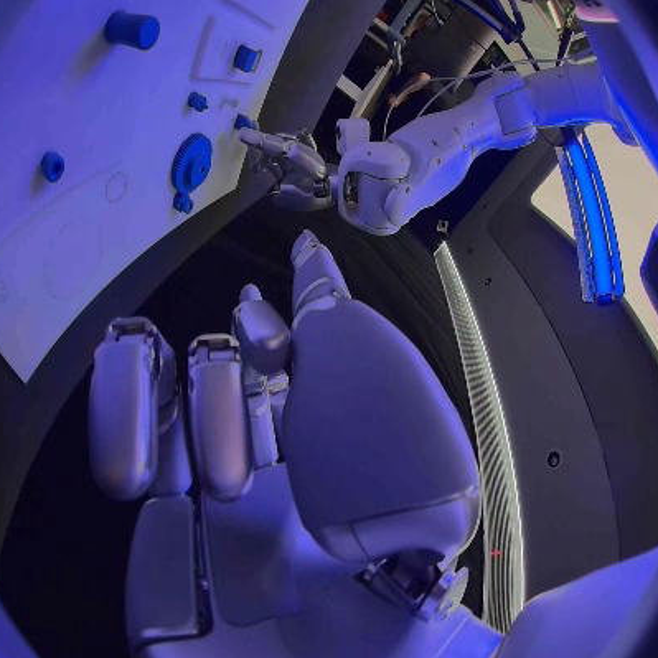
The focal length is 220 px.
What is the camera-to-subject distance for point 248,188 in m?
0.45

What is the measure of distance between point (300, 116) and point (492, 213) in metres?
2.83

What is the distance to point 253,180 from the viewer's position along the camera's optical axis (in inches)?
17.68

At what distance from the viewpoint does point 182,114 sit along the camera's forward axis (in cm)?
14.9

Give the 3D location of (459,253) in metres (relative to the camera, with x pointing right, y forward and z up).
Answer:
(1.643, 2.481, 0.757)

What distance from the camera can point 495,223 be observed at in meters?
2.12

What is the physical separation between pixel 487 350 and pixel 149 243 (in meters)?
2.17

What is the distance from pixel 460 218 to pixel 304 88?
10.015 ft

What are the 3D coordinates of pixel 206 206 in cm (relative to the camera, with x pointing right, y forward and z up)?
(-20.5, 32.1, 16.8)

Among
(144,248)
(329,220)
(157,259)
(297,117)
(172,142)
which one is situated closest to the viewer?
(172,142)

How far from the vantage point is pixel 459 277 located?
231.7 centimetres

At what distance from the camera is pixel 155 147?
0.14 m

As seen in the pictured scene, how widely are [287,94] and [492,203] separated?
3.06 meters

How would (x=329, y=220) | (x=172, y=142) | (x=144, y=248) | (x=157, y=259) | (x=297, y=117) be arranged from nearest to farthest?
(x=172, y=142)
(x=144, y=248)
(x=157, y=259)
(x=297, y=117)
(x=329, y=220)

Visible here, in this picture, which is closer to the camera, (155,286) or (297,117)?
(155,286)

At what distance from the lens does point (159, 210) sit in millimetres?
199

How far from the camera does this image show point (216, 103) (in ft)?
0.60

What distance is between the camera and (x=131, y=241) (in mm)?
176

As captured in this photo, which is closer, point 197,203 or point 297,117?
point 197,203

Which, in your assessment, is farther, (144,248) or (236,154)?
(236,154)

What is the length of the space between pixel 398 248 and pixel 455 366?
3.415 feet

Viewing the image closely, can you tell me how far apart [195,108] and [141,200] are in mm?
93

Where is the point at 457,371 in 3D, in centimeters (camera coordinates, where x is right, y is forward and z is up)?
(113.0, 176.4, -29.7)
